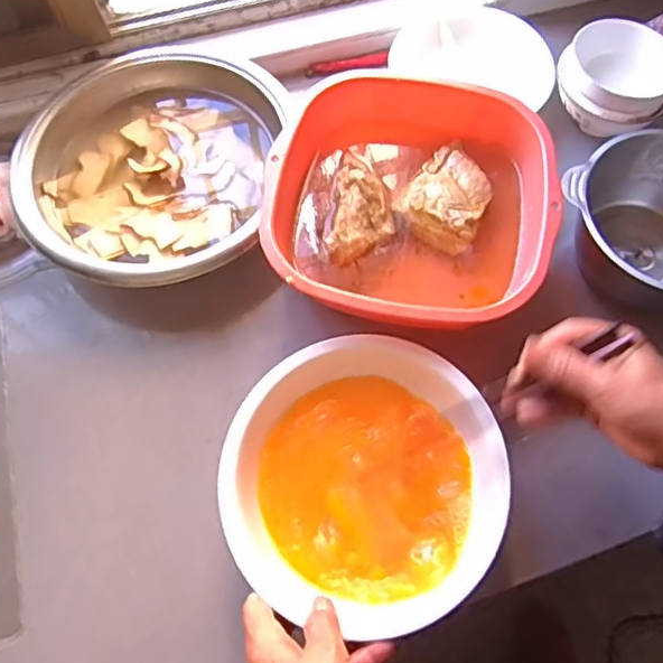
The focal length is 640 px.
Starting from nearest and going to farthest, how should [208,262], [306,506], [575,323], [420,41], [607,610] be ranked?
[575,323], [306,506], [208,262], [420,41], [607,610]

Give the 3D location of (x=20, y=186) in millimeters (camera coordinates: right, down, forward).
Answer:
(-304, -146, 641)

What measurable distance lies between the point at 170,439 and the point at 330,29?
49.7 cm

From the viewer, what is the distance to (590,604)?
1.212m

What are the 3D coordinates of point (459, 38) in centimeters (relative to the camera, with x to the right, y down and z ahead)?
(15.5, -35.4, 71.9)

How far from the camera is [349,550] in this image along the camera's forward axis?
0.542 m

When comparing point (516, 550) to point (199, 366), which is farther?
point (199, 366)

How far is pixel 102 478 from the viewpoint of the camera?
0.607 m

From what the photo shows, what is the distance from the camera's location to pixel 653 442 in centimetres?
43.9

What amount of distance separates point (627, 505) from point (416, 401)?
0.667 ft

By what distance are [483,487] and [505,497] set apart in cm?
2.2

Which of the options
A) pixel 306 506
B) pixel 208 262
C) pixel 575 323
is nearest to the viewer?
pixel 575 323

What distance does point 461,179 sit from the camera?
62.7 cm

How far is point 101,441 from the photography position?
0.615 metres

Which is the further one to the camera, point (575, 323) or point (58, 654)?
point (58, 654)

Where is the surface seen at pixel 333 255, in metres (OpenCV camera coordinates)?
(0.003, -0.073, 0.600)

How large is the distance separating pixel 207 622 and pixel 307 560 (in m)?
0.102

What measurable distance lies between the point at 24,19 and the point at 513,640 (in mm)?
1247

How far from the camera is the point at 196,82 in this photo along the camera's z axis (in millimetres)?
704

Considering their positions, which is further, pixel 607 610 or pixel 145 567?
pixel 607 610

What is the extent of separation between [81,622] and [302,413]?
238 mm

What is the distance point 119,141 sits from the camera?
70.0 cm

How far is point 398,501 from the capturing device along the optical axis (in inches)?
21.48
